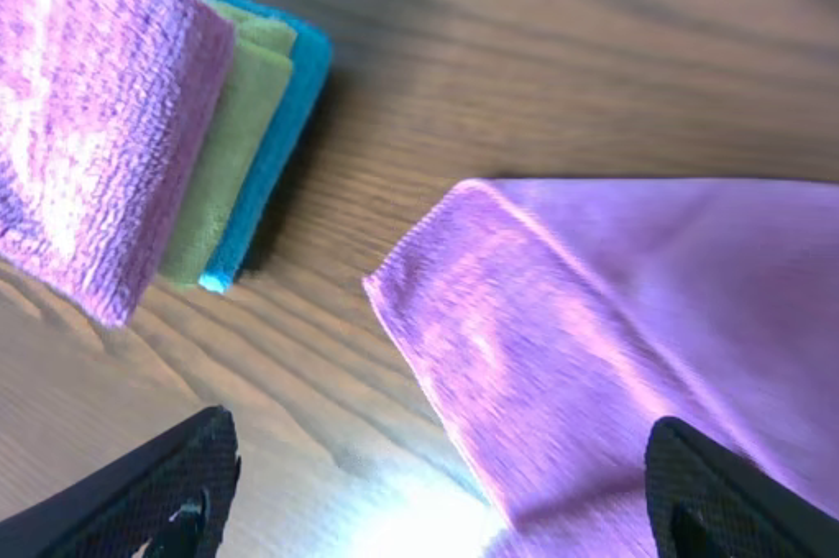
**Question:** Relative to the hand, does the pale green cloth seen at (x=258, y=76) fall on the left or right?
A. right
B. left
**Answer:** B

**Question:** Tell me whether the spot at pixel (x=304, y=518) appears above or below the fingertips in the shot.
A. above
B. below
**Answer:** B

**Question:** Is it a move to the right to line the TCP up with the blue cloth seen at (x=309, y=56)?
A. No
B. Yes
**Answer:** A

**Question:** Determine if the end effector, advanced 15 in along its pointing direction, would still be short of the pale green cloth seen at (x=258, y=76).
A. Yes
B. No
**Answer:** B

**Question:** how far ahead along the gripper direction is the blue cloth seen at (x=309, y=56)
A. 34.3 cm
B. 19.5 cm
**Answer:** B

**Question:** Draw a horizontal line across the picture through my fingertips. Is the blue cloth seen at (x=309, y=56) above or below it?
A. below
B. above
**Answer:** B

